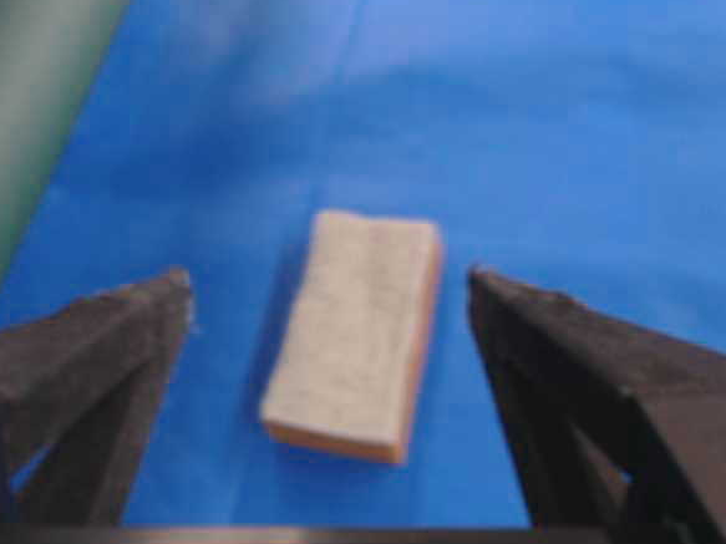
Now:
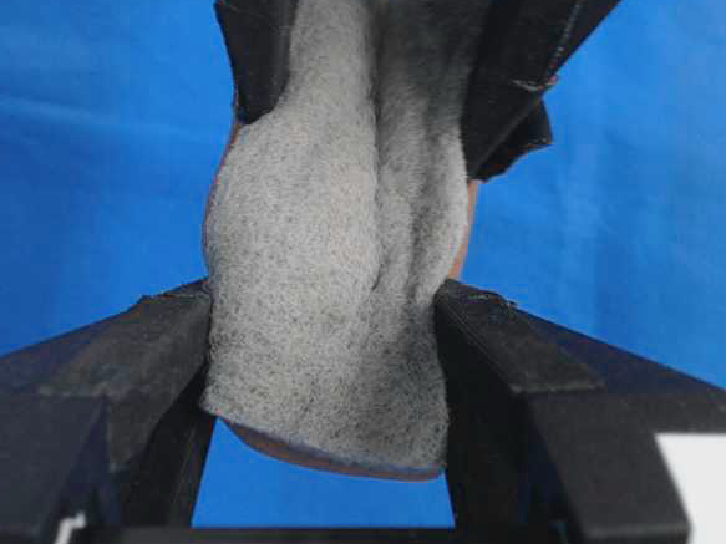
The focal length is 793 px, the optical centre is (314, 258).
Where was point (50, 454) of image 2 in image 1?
on the gripper
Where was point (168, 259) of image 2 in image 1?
hidden
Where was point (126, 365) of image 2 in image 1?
on the gripper
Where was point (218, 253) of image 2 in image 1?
moved
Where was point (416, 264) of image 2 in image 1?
moved
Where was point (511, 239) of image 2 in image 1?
out of view
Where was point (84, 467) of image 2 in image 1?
on the gripper
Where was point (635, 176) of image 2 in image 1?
out of view
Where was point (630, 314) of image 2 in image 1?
out of view
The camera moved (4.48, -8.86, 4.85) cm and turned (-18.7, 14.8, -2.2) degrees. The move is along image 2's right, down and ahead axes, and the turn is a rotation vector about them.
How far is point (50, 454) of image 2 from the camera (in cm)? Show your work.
In image 1: it moves with the camera, so can't triangulate
Depth by eye ≈ 8.3 cm
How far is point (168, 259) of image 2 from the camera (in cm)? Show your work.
In image 1: hidden, so can't triangulate
Depth by eye ≈ 30.7 cm
